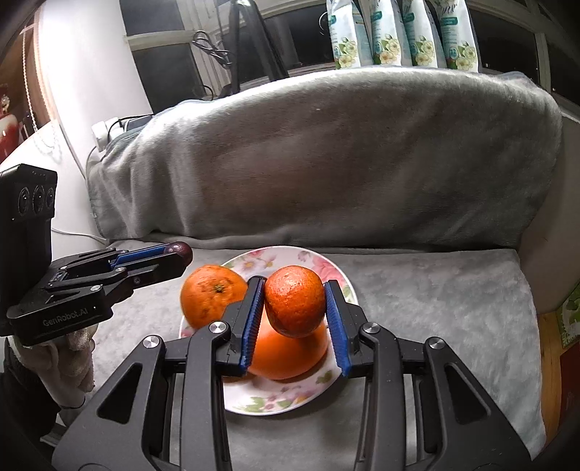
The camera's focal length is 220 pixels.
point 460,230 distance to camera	194mm
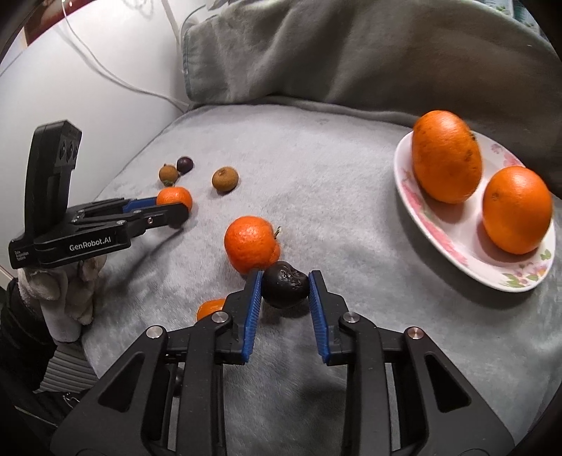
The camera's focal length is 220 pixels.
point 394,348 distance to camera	63mm
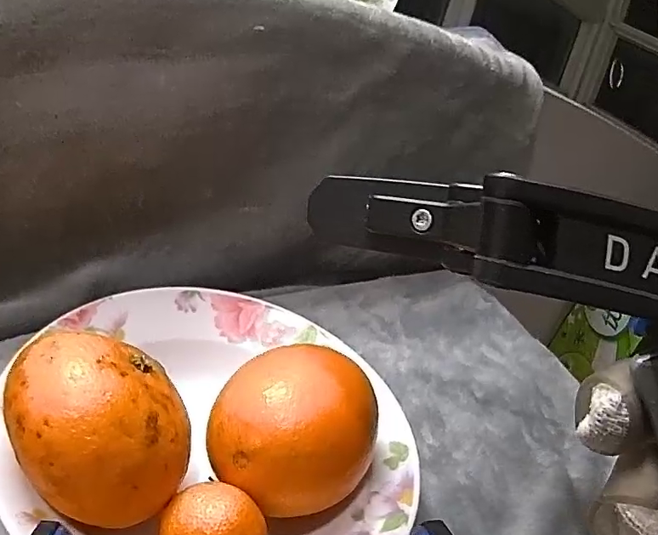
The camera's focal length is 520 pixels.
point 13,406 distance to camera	138mm
